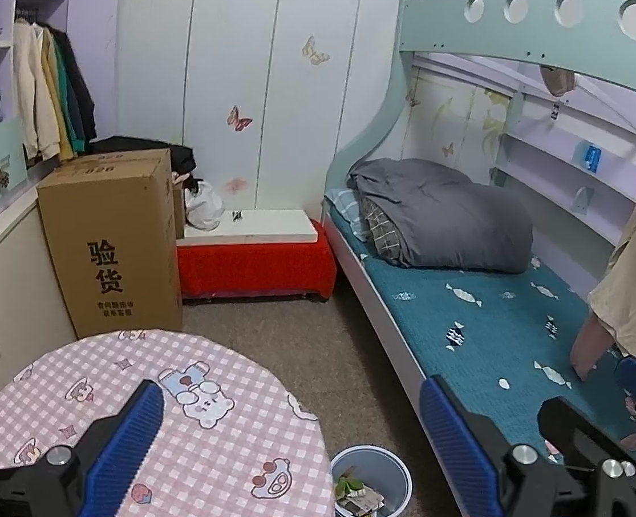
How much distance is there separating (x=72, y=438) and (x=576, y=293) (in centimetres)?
215.6

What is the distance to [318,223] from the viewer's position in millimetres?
1929

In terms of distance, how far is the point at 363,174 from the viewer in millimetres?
1781

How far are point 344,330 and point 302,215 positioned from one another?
65.5cm

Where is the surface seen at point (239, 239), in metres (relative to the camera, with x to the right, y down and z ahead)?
(-0.366, -0.092, 1.624)

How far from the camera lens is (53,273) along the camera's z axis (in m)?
1.05

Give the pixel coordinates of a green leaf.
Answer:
(345, 487)

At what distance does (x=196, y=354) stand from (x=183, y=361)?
0.03 m

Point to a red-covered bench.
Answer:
(256, 265)

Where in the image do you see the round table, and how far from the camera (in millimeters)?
[230,448], 420 millimeters

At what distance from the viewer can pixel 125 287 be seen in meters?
1.16

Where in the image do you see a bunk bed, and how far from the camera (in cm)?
[515, 334], 118.3 cm

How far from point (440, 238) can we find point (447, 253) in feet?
0.26

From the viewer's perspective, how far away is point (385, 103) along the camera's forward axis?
1748 millimetres

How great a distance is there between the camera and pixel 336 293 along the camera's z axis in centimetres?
198.9

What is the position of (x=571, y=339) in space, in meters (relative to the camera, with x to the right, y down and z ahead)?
(1.097, 0.317, 1.189)

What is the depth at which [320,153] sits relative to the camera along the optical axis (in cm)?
184.0

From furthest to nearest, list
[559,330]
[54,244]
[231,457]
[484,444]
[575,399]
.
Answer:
[559,330], [54,244], [575,399], [231,457], [484,444]

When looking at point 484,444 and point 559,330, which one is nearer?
point 484,444

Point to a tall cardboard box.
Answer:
(110, 242)

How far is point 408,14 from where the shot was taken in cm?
142.4

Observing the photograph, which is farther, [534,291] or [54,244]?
[534,291]

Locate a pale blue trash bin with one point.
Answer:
[402,476]
